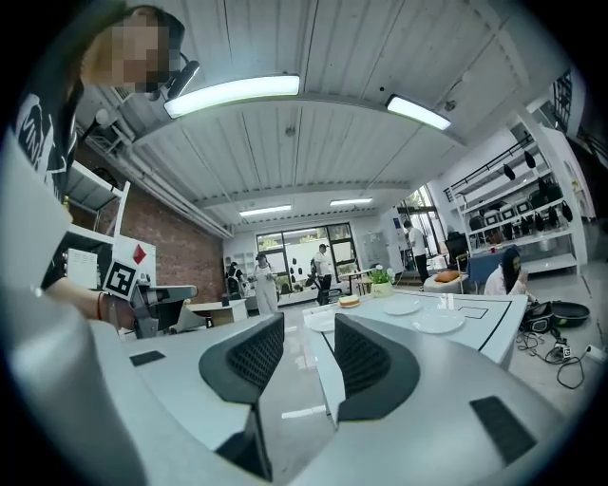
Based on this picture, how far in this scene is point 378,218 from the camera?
5.088 m

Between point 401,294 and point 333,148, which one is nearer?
point 401,294

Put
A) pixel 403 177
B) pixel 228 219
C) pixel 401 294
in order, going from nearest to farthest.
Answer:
pixel 401 294 < pixel 403 177 < pixel 228 219

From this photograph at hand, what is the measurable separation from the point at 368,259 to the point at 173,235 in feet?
17.019

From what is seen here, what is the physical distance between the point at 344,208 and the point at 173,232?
470.4cm

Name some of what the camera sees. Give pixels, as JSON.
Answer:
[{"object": "plates", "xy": [438, 323]}]

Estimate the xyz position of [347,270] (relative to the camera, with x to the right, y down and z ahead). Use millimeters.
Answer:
(1358, 823, 4619)

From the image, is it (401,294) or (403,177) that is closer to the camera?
(401,294)

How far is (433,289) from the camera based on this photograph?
2.066 m

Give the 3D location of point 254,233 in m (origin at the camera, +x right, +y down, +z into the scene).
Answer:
(-1.701, -0.372, 4.490)

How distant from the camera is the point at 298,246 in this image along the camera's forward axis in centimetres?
479.4

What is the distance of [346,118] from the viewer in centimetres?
155.2

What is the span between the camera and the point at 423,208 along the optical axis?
538.7 centimetres

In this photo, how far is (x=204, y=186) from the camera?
7.789 feet

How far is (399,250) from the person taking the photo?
4780 mm

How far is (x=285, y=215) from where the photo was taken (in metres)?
4.604

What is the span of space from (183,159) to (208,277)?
2.735 m

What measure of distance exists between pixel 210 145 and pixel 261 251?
11.232 ft
